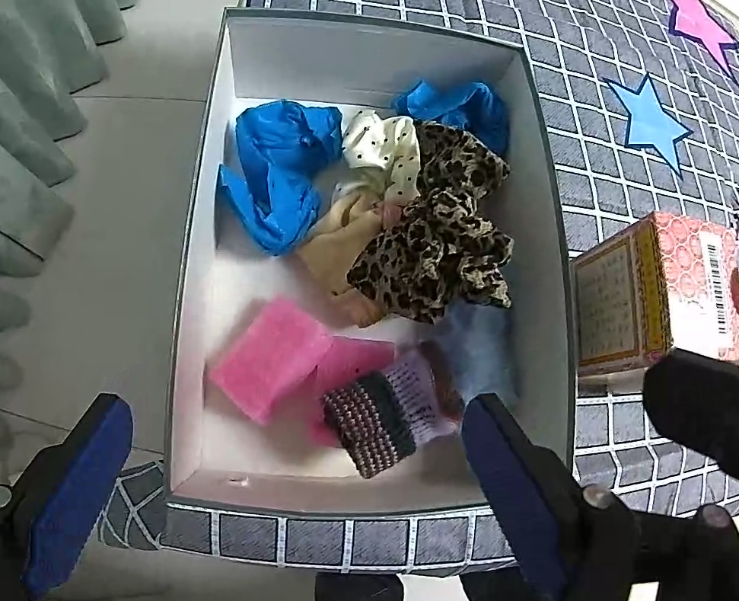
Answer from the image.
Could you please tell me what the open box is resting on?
It is resting on a grey cloth with a white grid pattern and some stars.
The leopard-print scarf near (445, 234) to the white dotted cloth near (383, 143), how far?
About 8.8 centimeters.
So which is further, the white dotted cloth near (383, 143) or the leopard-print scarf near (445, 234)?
The white dotted cloth.
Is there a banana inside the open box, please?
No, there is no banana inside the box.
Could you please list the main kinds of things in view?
An open box, assorted fabric items, a small carton, a patterned cloth and gripper jaws
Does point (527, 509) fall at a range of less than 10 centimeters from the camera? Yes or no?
Yes.
